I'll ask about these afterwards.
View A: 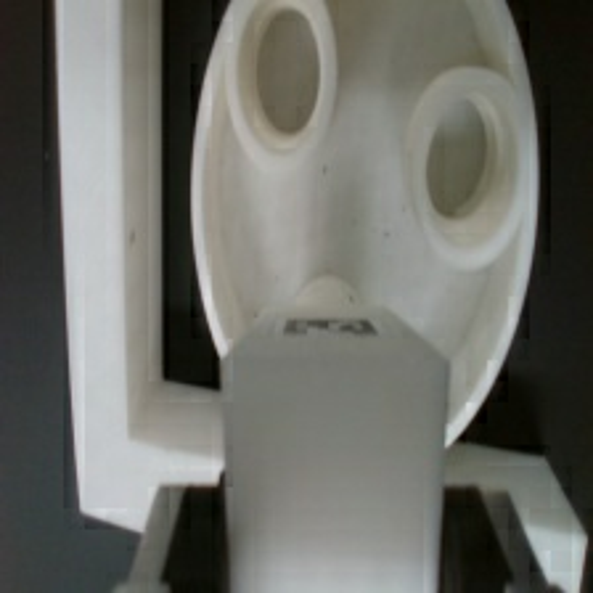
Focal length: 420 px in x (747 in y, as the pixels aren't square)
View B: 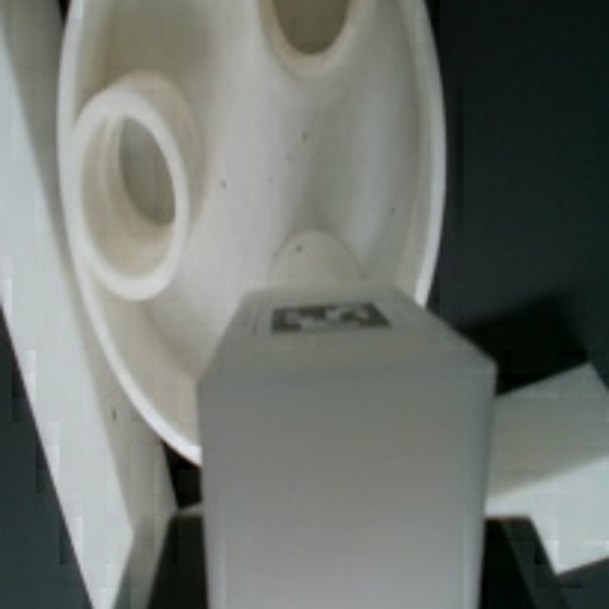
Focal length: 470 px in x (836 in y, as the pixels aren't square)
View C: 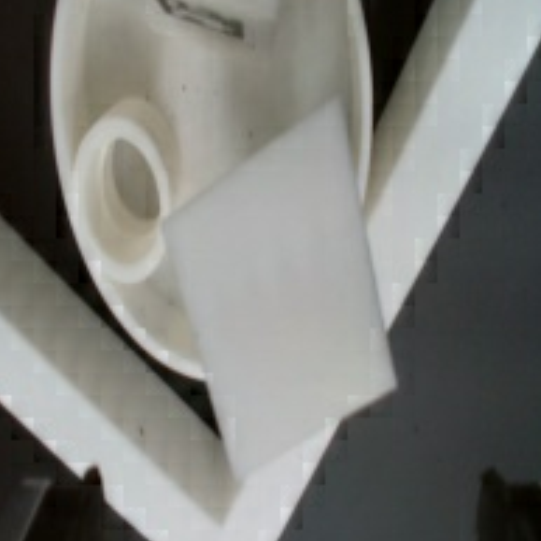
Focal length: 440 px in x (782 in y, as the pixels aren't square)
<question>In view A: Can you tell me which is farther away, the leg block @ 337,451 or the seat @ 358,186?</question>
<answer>the seat</answer>
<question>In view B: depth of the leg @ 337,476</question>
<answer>approx. 0.062 m</answer>
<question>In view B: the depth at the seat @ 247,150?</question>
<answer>approx. 0.143 m</answer>
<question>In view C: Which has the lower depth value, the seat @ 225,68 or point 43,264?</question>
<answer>the seat @ 225,68</answer>
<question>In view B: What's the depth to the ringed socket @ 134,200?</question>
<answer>approx. 0.150 m</answer>
